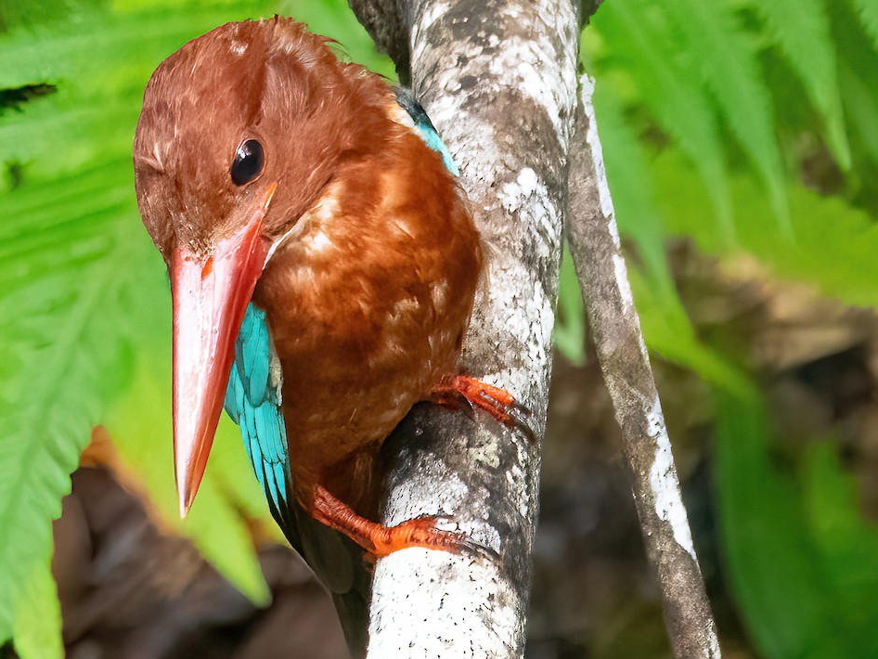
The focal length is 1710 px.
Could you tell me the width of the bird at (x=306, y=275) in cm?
Close to 7.0 cm.
